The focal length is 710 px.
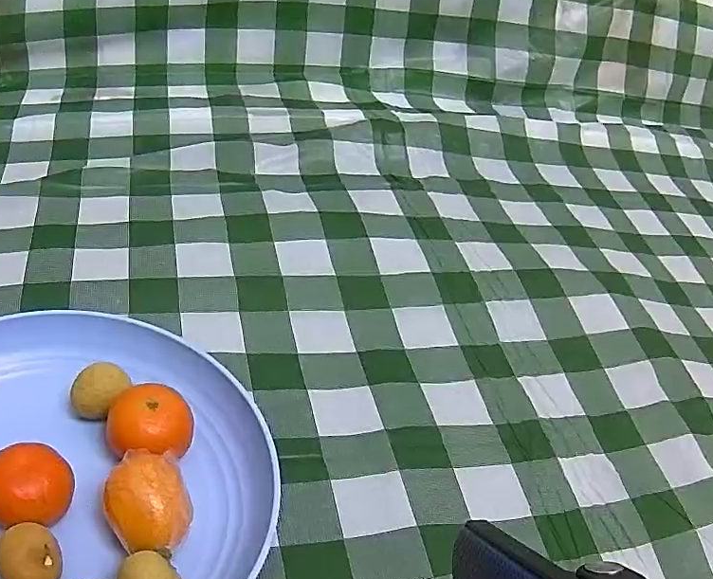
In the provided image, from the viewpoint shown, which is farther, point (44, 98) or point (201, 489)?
point (44, 98)

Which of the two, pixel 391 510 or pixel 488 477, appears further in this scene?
pixel 488 477

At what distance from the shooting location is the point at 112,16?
21.79 inches

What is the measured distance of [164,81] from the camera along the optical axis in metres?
0.589

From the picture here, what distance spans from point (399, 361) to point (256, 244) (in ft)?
0.390

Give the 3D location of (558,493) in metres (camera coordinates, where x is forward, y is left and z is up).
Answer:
(0.330, -0.102, -0.097)

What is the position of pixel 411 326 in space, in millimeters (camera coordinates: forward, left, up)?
(409, -32, -21)

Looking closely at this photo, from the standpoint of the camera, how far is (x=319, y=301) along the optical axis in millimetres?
410

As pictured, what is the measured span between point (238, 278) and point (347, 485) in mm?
151

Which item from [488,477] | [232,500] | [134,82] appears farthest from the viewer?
[134,82]

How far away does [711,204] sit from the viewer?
619 mm

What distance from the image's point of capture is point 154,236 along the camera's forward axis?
42.7 centimetres

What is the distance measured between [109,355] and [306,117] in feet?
0.979

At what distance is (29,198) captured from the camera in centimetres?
43.8

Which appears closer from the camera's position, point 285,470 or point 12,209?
point 285,470

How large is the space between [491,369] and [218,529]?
186 millimetres

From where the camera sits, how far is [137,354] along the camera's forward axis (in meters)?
0.330

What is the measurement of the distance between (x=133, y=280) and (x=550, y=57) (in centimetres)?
47.9

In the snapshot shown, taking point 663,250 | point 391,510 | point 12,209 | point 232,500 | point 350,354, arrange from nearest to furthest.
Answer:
point 232,500
point 391,510
point 350,354
point 12,209
point 663,250

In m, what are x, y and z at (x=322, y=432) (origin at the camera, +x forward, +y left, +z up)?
(0.336, 0.016, -0.069)

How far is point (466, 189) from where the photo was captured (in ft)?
1.755

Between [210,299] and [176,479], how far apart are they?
0.486ft

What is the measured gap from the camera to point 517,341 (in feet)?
1.354
